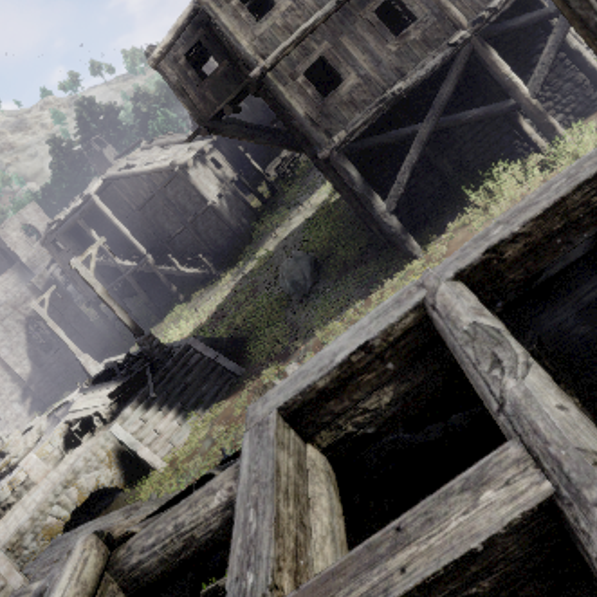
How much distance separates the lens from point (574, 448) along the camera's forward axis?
294 centimetres

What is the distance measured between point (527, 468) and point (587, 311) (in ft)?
22.3

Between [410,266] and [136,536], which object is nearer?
[136,536]

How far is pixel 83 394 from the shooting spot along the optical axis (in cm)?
2080

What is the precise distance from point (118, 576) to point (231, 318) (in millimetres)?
19597

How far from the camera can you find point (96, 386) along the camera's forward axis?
68.2 feet

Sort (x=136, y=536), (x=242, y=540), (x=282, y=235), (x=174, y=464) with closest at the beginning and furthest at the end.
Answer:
(x=242, y=540)
(x=136, y=536)
(x=174, y=464)
(x=282, y=235)

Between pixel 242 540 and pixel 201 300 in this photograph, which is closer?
pixel 242 540

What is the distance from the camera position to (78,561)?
19.3 ft

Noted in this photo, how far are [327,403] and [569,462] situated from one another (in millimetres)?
2787

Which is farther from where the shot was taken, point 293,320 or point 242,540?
point 293,320

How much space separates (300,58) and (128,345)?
2896cm

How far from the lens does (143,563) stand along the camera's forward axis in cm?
607

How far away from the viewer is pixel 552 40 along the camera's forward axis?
14.8 m

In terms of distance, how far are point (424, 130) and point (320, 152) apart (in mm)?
2794

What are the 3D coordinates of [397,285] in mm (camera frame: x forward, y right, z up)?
(15762, 2493, 445)

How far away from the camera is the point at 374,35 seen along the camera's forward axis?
575 inches

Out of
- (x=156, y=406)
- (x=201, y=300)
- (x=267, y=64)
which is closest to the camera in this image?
(x=267, y=64)

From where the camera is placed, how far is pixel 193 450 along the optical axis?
16846 mm

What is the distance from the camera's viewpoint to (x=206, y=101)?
17079 millimetres

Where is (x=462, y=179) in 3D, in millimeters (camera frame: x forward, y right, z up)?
(17280, 4701, 3565)

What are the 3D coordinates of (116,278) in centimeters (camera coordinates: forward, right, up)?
(3932, -1275, 142)

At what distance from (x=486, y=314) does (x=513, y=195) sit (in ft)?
38.7
